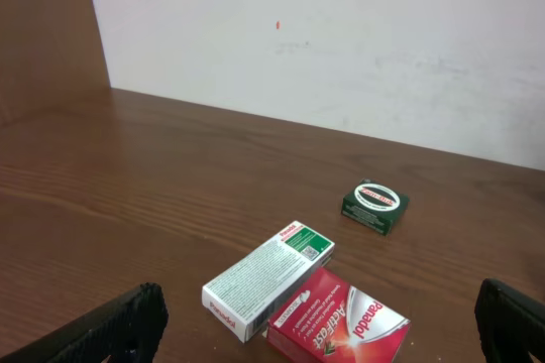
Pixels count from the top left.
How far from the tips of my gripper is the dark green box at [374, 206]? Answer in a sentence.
Measured at the fingertips, my distance to the dark green box at [374, 206] is 29.7 cm.
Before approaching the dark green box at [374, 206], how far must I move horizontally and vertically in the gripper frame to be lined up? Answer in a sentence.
To center the dark green box at [374, 206] on the tool axis, the gripper moves 7.2 cm right and 12.1 cm down.
